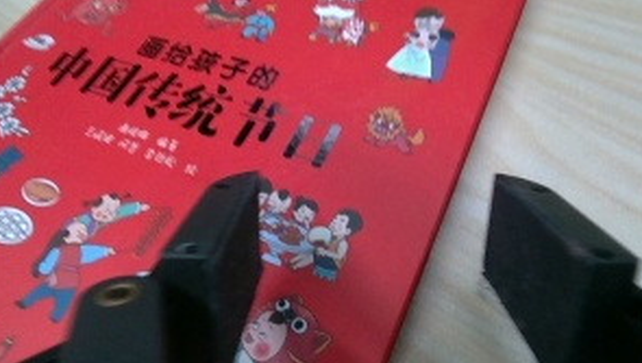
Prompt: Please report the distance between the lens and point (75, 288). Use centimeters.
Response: Roughly 11.0 centimeters.

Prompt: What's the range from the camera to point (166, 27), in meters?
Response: 0.174 meters.

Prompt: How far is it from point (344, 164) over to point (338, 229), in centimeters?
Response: Roughly 2.0 centimeters in a straight line.

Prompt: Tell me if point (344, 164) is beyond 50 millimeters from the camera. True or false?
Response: true

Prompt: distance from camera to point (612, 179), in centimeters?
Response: Depth: 12.6 centimeters.

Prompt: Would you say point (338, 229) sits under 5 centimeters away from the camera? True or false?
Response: false

